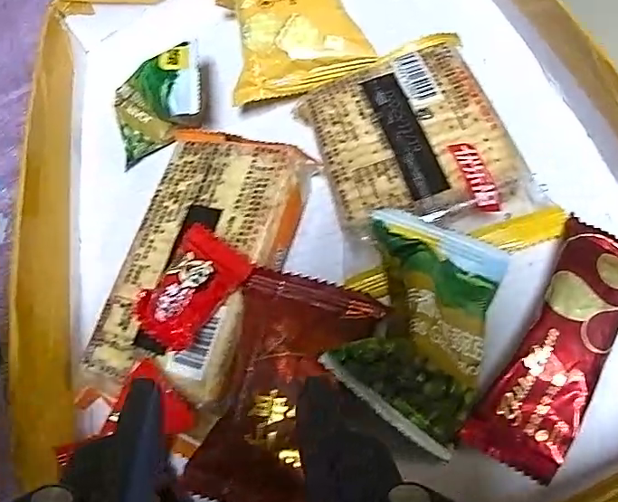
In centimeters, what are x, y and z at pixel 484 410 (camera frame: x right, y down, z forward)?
(5.6, 4.9, 16.2)

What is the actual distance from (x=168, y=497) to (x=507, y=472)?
11.2cm

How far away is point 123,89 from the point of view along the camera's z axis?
0.237 metres

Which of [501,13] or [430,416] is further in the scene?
[501,13]

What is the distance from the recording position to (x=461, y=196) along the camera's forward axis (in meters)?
0.184

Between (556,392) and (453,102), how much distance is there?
0.362 feet

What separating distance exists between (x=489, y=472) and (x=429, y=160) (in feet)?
0.351

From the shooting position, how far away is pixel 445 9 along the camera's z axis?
25.0 centimetres

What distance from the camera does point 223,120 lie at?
0.254 metres

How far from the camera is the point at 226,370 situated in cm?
17.8

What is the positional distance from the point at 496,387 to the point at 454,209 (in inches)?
2.36

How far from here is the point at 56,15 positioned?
0.940ft

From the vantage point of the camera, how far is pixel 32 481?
15.7cm

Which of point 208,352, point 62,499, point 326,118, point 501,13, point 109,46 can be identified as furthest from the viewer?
point 109,46

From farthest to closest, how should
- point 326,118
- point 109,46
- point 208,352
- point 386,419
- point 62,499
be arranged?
point 109,46 → point 326,118 → point 208,352 → point 386,419 → point 62,499

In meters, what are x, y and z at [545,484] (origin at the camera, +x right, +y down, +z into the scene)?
(0.075, 0.071, 0.151)

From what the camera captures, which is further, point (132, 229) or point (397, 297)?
point (132, 229)

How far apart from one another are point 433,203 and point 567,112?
0.079 meters

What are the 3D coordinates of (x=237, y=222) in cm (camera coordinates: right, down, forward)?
(-2.6, -1.1, 20.3)

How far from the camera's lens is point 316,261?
0.686 feet

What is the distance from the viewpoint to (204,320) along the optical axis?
0.182m

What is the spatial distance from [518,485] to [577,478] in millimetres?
20
